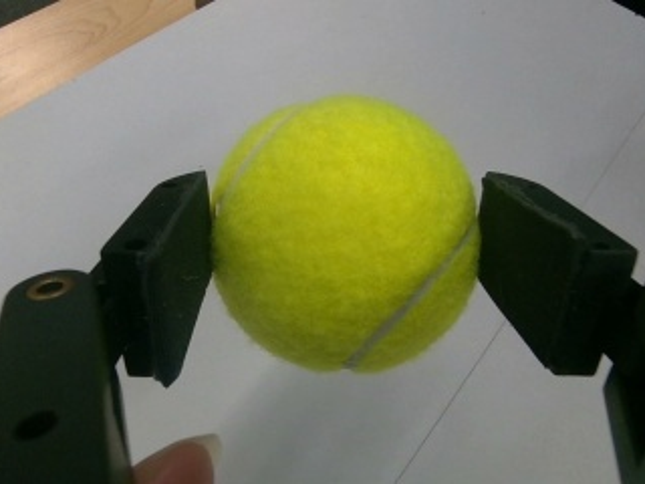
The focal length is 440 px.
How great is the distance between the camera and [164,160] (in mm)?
259

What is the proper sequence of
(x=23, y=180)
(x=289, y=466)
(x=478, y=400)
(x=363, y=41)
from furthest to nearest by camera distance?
(x=363, y=41)
(x=23, y=180)
(x=478, y=400)
(x=289, y=466)

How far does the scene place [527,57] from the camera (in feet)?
1.15

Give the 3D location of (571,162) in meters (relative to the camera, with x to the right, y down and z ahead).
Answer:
(0.173, -0.055, 0.304)

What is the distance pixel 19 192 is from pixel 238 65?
159 mm

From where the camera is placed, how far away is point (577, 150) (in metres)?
0.31

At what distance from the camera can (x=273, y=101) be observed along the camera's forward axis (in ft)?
0.95

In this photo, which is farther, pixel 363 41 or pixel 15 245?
pixel 363 41

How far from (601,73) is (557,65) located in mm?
38

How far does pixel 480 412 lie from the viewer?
21.8 centimetres

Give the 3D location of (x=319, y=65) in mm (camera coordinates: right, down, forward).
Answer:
(-2, -126, 313)

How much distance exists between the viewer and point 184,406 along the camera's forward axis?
7.86 inches

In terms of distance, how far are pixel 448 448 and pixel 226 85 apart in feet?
0.83

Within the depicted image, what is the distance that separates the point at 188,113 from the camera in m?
0.28

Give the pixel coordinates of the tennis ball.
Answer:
[345, 230]

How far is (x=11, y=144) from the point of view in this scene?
25.2 centimetres

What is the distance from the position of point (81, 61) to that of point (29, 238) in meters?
0.17

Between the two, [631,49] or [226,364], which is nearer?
[226,364]
